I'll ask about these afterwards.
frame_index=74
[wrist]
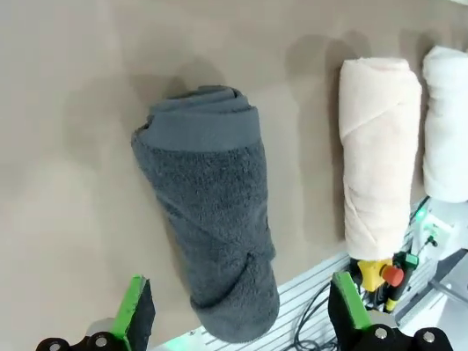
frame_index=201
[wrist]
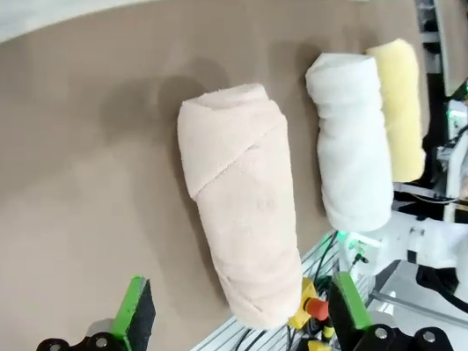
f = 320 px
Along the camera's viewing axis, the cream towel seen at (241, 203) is twenty-two centimetres out.
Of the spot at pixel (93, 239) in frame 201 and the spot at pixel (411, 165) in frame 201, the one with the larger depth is the spot at pixel (411, 165) in frame 201.
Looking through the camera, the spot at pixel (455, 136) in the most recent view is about one hundred thirty-six centimetres away.
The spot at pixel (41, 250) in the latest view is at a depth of nineteen centimetres.
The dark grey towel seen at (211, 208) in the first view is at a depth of nineteen centimetres.
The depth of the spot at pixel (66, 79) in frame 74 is nineteen centimetres.
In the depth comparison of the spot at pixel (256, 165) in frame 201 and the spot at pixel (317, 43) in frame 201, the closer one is the spot at pixel (256, 165) in frame 201.
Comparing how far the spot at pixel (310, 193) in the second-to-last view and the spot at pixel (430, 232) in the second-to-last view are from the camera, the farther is the spot at pixel (430, 232) in the second-to-last view.
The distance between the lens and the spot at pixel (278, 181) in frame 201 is twenty-three centimetres.
